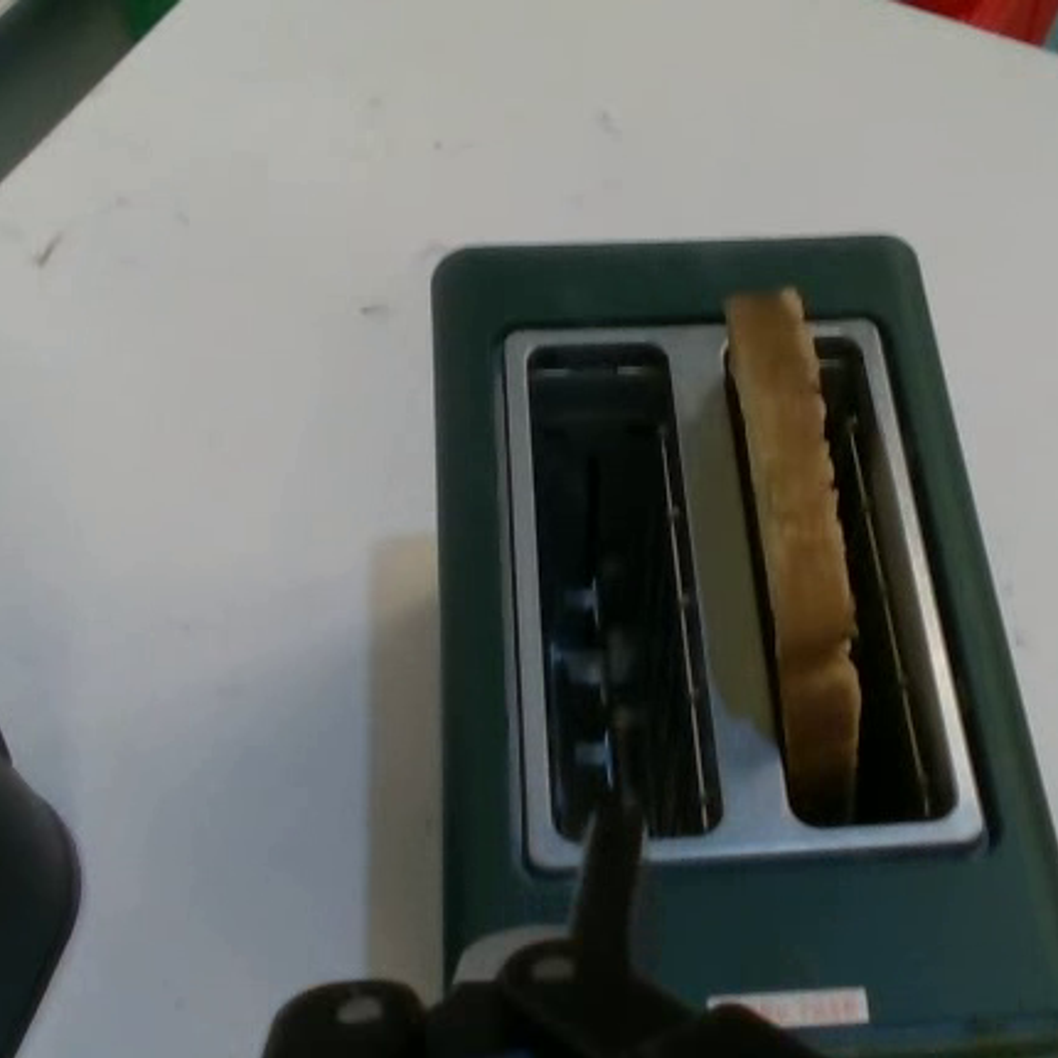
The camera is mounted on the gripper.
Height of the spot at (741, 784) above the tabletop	15.9 cm
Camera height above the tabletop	43.4 cm
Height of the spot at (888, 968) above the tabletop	15.9 cm
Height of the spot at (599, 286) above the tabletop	15.9 cm
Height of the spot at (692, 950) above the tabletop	15.9 cm
